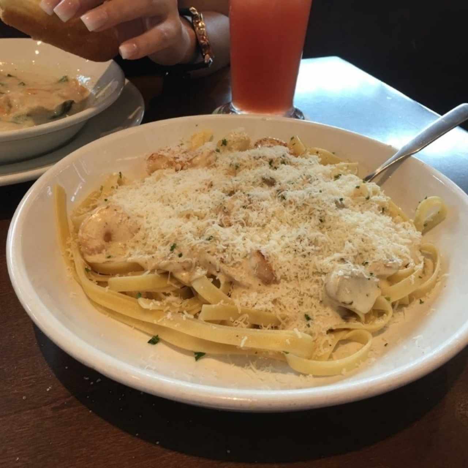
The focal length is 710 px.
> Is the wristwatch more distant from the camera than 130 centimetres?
No.
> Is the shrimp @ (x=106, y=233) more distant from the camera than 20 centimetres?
Yes.
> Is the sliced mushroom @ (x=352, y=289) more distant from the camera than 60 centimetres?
No.
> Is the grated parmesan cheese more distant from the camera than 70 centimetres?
No.
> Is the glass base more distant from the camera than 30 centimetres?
Yes.
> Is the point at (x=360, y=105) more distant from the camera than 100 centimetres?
No.
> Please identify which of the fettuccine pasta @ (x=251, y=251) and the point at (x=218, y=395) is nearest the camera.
The point at (x=218, y=395).
